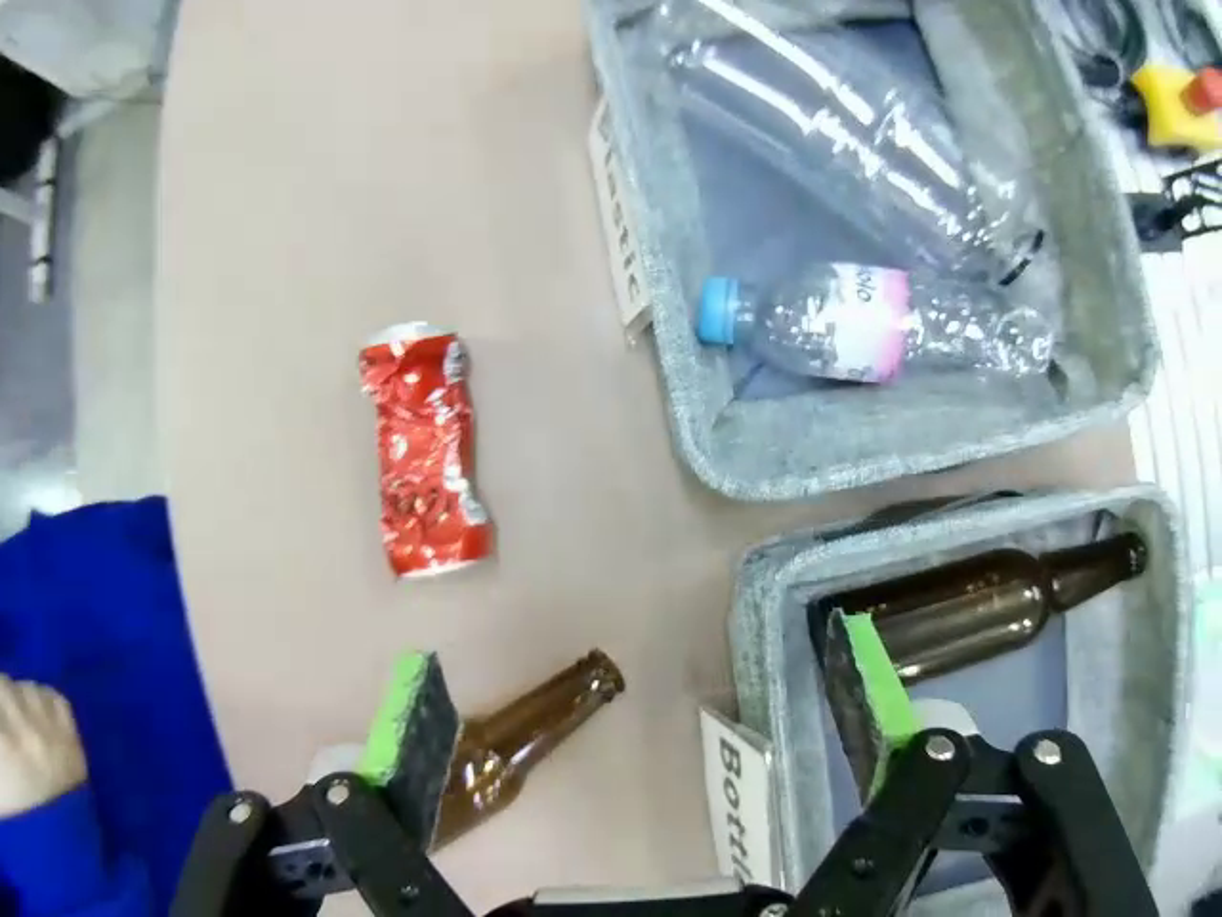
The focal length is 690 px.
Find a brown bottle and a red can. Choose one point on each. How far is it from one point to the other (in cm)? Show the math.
Brown bottle: pixel (951, 616), depth: about 29.9 cm
Red can: pixel (413, 363), depth: about 32.6 cm
Offset across the image: about 28.6 cm
Depth offset = 32.6 - 29.9 = 2.7 cm
Total distance = sqrt(offset across the image^2 + depth offset^2) = sqrt(28.6^2 + 2.7^2) = 28.7 cm
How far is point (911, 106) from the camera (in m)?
0.339
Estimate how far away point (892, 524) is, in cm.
33.5
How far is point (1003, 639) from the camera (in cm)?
29.6
